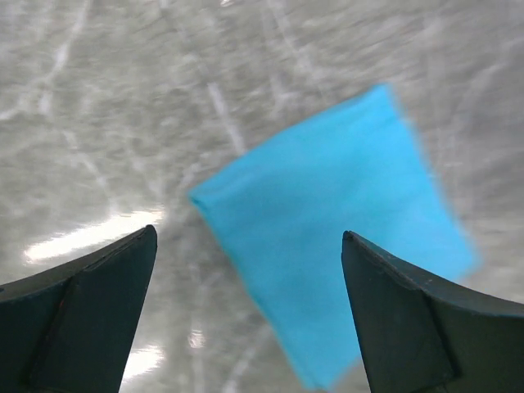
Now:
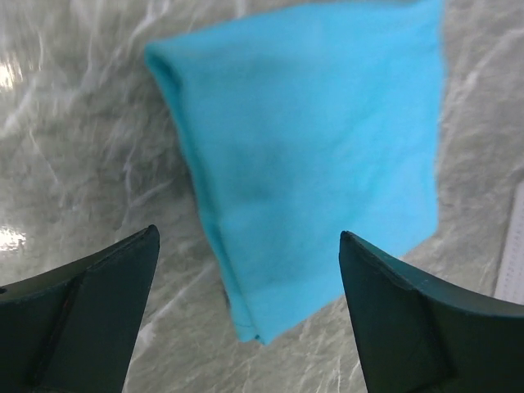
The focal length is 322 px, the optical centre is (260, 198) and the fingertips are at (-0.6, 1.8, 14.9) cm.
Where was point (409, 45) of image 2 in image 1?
[372, 124]
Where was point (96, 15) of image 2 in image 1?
[158, 186]
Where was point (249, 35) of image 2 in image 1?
[247, 165]
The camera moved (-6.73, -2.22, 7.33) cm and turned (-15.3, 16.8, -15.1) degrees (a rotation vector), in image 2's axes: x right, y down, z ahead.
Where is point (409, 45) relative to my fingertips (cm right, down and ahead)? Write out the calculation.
In image 1: (372, 124)
Lens distortion: small
Corrected for the turn = (372, 124) rotated by (15.3, -16.8, 15.1) degrees = (306, 56)
Shift in x = 306 − 409 = -103 px
Pixels from centre = 306 − 260 = 46 px
Depth = (focal length × move right − pixels from centre × move ahead) ÷ shift = (322 × (-6.73) − 46 × 7.33) ÷ (-103) = (-2167.06 − 337.18) ÷ (-103) = -2504.24 ÷ (-103) = 24.3 cm
Right of the camera ≈ 11.5 cm
Down from the camera ≈ -11.8 cm
From the fingertips = (right, down, depth) − fingertips = (11.5, -11.8, 24.3) − (-0.6, 1.8, 14.9) = (12.1, -13.6, 9.4) cm
Is that point where the fingertips would close? no
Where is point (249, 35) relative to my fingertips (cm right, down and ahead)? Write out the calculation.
In image 1: (247, 165)
Lens distortion: small
Corrected for the turn = (247, 165) rotated by (15.3, -16.8, 15.1) degrees = (167, 53)
Shift in x = 167 − 249 = -82 px
Pixels from centre = 167 − 260 = -93 px
Depth = (focal length × move right − pixels from centre × move ahead) ÷ shift = (322 × (-6.73) − (-93) × 7.33) ÷ (-82) = (-2167.06 − (-681.69)) ÷ (-82) = -1485.37 ÷ (-82) = 18.1 cm
Right of the camera = (x − centre x) × depth ÷ focal length = (249 − 260) × 18.1 ÷ 322 = -0.6 cm
Down from the camera = (y − centre y) × depth ÷ focal length = (35 − 198) × 18.1 ÷ 322 = -9.2 cm
From the fingertips = (right, down, depth) − fingertips = (-0.6, -9.2, 18.1) − (-0.6, 1.8, 14.9) = (0.0, -11.0, 3.2) cm
Is that point where the fingertips would close? no
